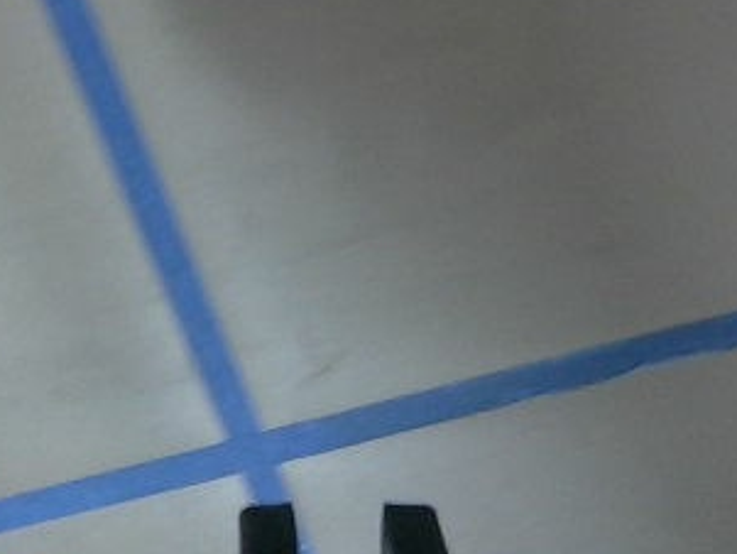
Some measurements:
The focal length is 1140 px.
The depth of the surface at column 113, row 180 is 264 millimetres.
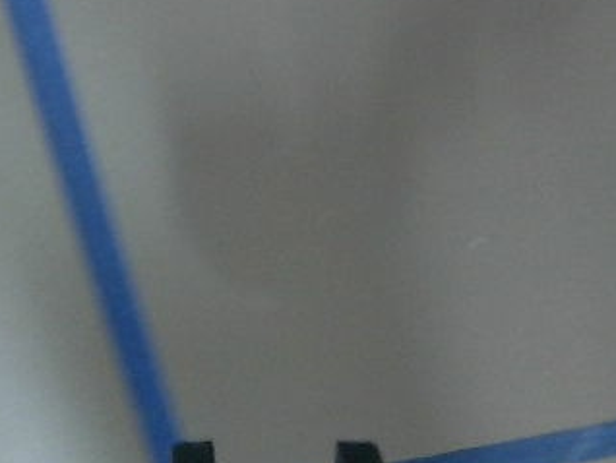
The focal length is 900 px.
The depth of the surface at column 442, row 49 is 212 millimetres.
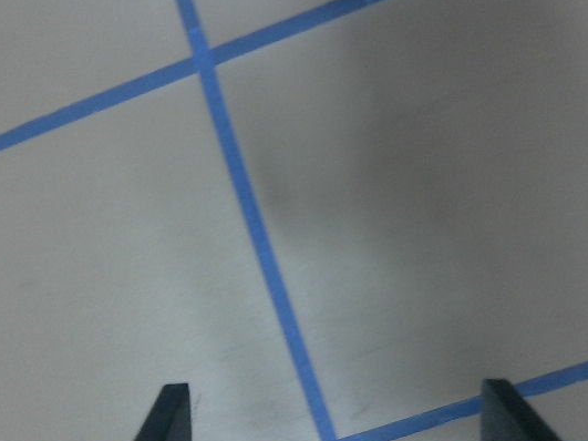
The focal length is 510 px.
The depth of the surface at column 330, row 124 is 294 millimetres.
